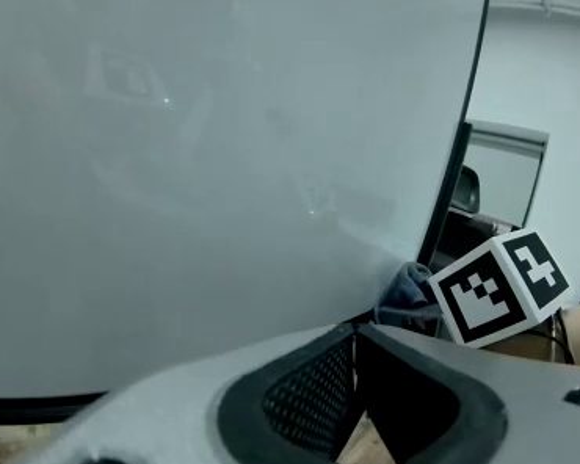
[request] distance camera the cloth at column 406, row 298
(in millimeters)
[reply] The cloth at column 406, row 298 sits about 234 mm away.
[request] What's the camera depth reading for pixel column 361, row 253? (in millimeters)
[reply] Pixel column 361, row 253 sits about 228 mm away.
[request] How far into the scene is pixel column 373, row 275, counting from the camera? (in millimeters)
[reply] About 259 mm from the camera.
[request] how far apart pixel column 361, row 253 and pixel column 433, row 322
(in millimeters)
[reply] roughly 98 mm
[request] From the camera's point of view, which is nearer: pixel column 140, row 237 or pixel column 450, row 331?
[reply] The nearer one is pixel column 140, row 237.
